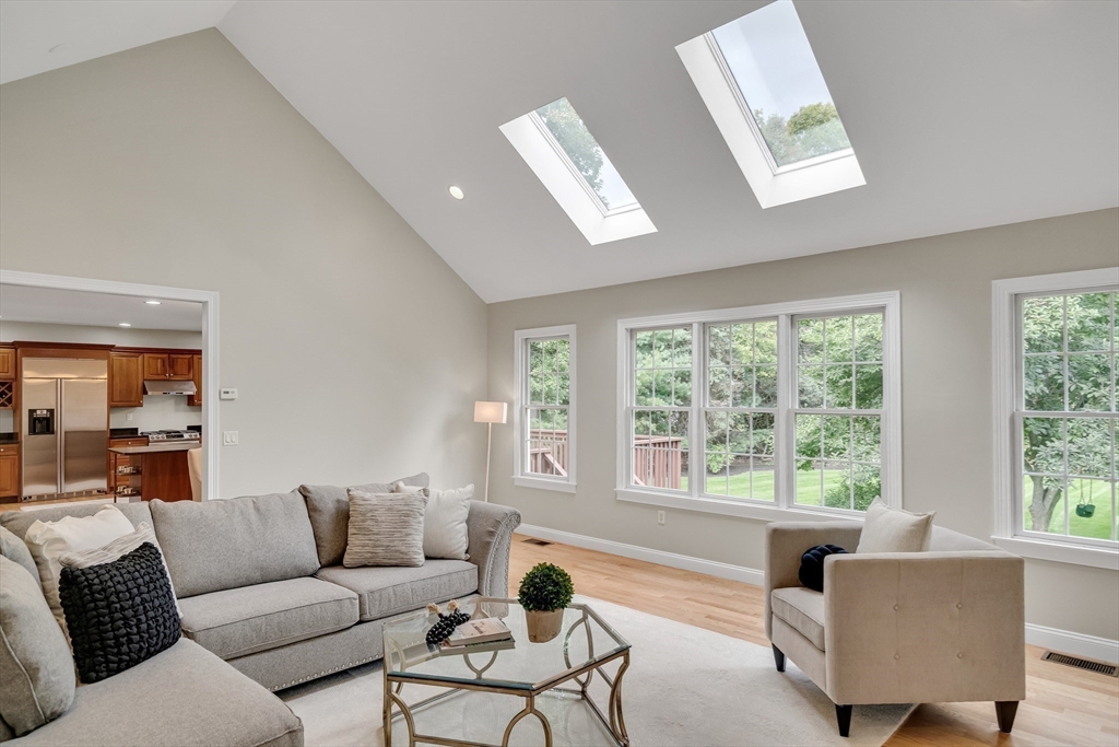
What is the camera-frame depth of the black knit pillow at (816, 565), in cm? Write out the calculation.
Opposite edges: (833, 544), (804, 587)
Actual size parallel to the image plane ≈ 25.2 cm
Size in pixels = √((833 − 804)² + (587 − 544)²) = 52 px
Focal length ≈ 640 px
Distance = focal length × actual size ÷ size in pixels = 640 × 25.2 ÷ 52 = 310.2 cm
